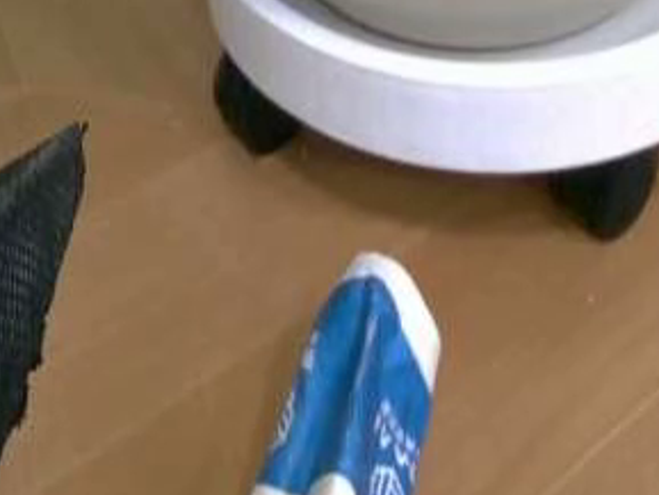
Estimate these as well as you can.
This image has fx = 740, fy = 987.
The distance from the camera to the spot at pixel 386,174 is 19.5 inches.
The camera sees the spot at pixel 356,53 at a depth of 15.4 inches.
Looking through the camera, the spot at pixel 550,179 is about 18.7 inches away.
The depth of the spot at pixel 404,92 is 15.0 inches.
